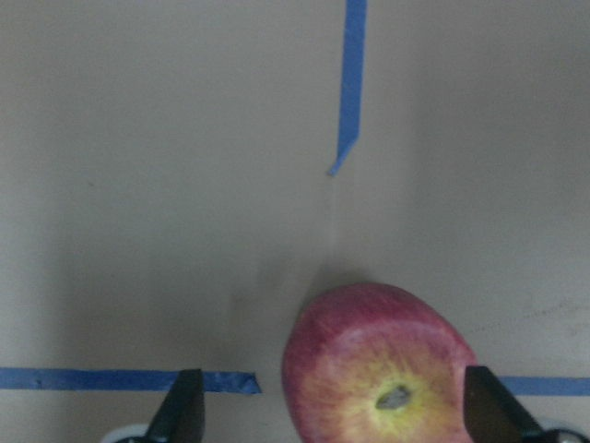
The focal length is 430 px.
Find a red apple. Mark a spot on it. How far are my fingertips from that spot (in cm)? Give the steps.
Where the fingertips would meet: at (330, 376), depth ~ 16.0 cm
Red apple: at (373, 360), depth ~ 15.3 cm
Forward = object depth - fingertip depth = 15.3 - 16.0 = -0.7 cm
Right of the fingertips ~ 1.5 cm
Down from the fingertips ~ -0.8 cm
Distance = sqrt(forward**2 + right**2 + down**2) = sqrt((-0.7)**2 + 1.5**2 + (-0.8)**2) = 1.8 cm
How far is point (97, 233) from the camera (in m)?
0.194
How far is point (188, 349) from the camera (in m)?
0.201
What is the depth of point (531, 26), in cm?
20.4
